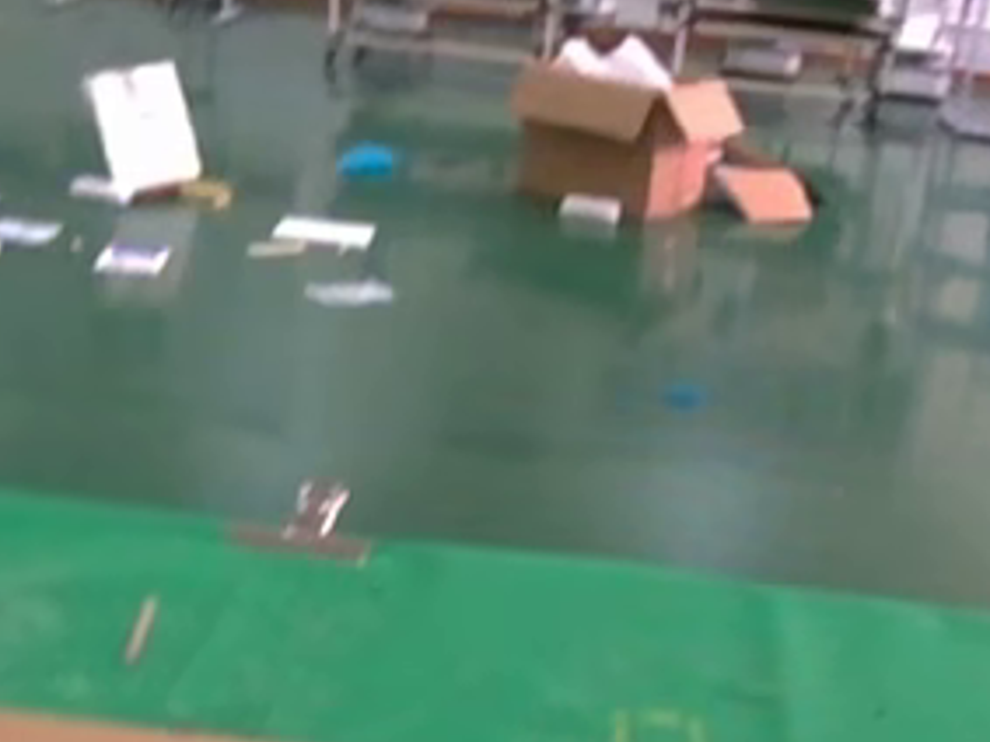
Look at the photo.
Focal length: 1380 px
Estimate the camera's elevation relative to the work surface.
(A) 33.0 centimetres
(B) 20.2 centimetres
(A) 33.0 centimetres
